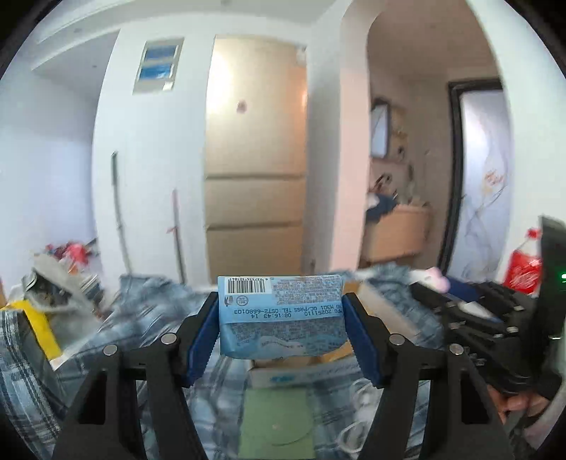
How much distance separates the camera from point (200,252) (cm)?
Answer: 155.5 centimeters.
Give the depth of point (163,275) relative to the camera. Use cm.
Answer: 150.0 centimeters.
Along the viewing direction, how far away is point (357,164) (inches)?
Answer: 50.5 inches.
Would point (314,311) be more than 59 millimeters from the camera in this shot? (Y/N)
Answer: Y.
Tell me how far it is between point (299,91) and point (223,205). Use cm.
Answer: 73.7 centimeters.
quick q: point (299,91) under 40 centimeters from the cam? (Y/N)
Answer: N.
